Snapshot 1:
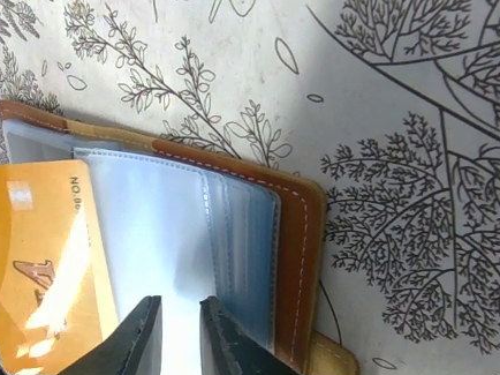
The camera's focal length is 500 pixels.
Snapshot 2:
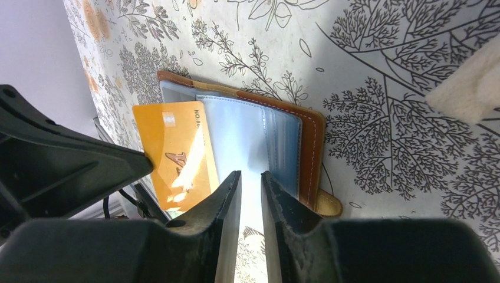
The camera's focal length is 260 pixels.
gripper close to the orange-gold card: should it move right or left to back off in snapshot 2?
right
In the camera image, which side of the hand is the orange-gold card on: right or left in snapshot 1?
left
